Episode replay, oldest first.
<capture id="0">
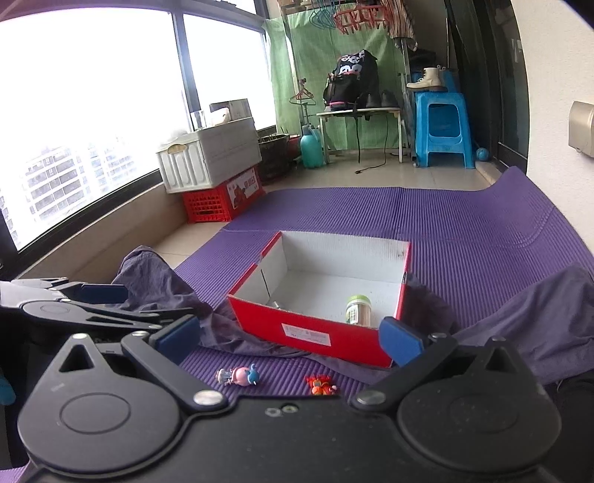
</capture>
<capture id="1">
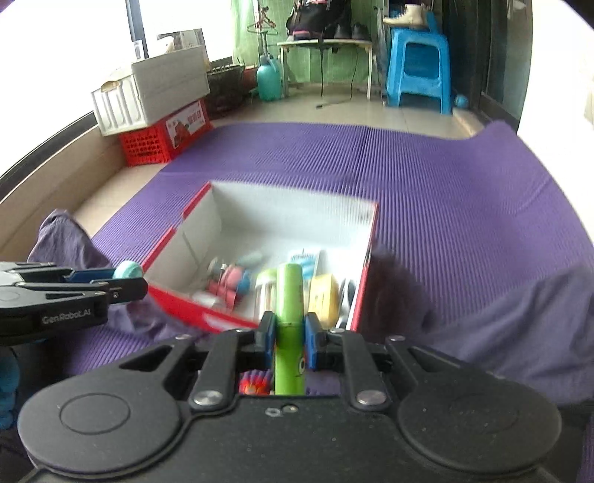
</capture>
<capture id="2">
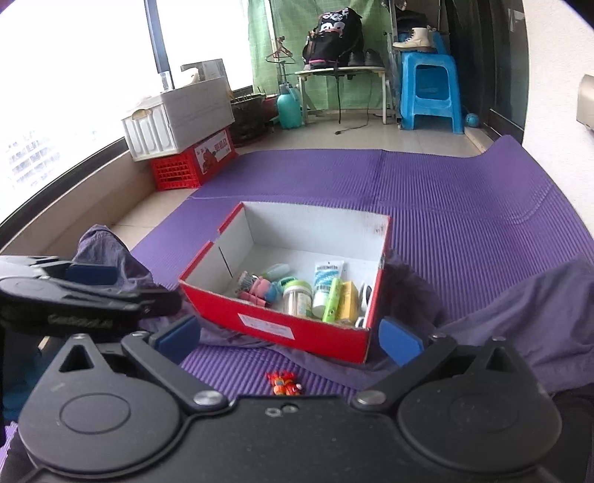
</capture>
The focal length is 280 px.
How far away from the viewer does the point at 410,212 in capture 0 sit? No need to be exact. 86cm.
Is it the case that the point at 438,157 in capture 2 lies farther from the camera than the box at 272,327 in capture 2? Yep.
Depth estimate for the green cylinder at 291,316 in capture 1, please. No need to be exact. 14cm.
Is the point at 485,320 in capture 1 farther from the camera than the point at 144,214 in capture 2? Nope.
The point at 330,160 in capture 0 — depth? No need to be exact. 171cm.
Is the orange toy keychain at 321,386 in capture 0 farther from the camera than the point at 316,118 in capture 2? Nope.
